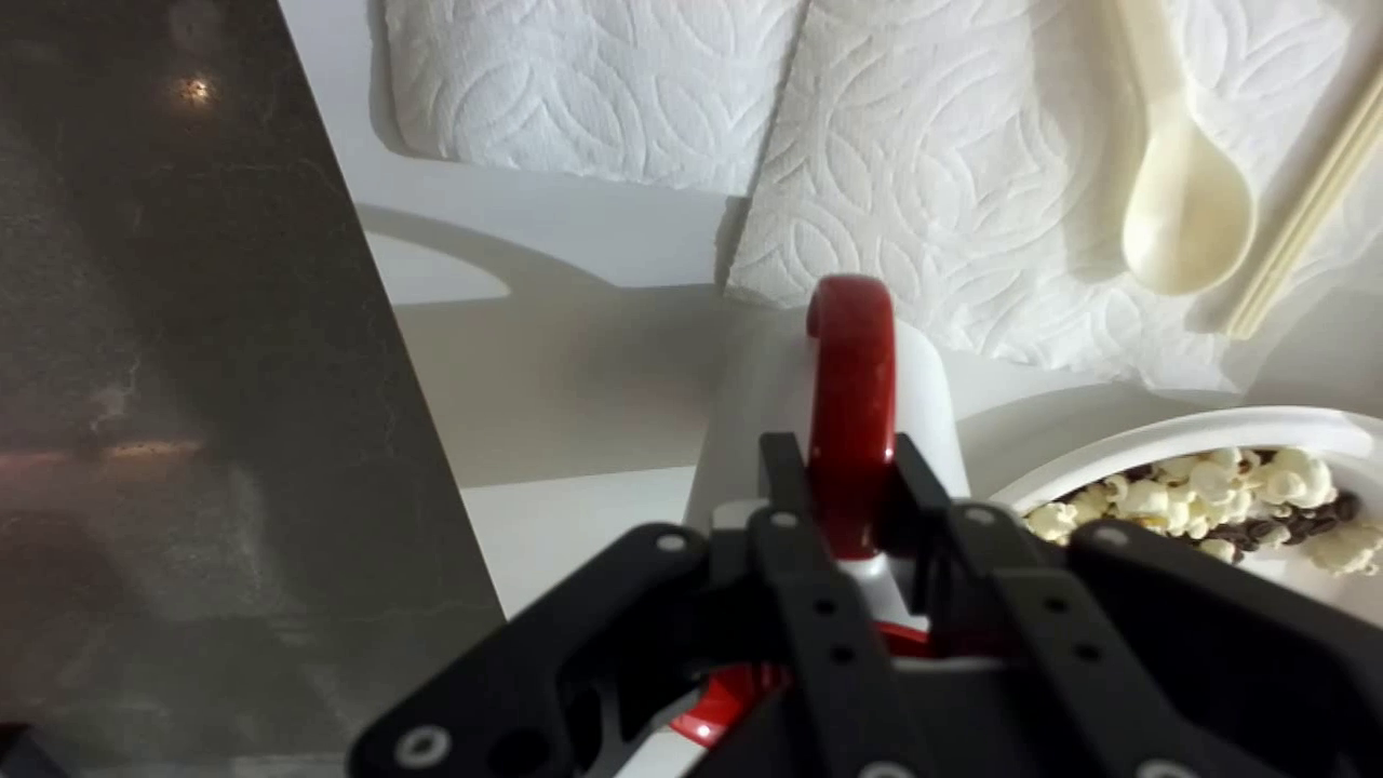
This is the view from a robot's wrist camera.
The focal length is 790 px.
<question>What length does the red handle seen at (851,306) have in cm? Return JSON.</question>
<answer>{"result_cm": 6.1}</answer>
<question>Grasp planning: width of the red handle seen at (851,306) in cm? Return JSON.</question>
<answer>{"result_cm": 1.6}</answer>
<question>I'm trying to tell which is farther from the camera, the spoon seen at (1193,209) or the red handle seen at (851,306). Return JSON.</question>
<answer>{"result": "spoon"}</answer>
